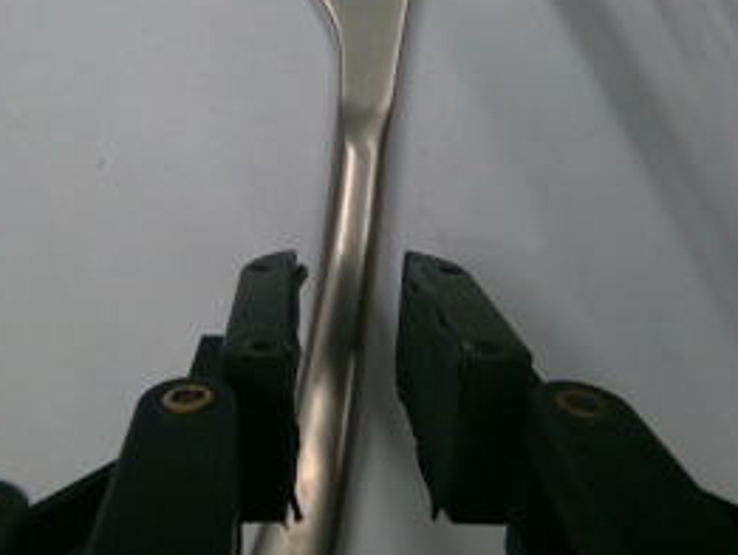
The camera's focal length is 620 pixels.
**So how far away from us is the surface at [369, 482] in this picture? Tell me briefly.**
Close to 125 mm.

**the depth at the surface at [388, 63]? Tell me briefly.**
The camera is 122 mm from the surface at [388, 63].

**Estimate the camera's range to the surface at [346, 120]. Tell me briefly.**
Approximately 123 mm.

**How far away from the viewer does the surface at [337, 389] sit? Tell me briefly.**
It's 122 mm away.

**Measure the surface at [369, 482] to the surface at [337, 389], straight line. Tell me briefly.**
That's roughly 20 mm.

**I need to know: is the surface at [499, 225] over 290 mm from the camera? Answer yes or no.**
No.

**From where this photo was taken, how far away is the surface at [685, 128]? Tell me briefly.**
The depth is 125 mm.

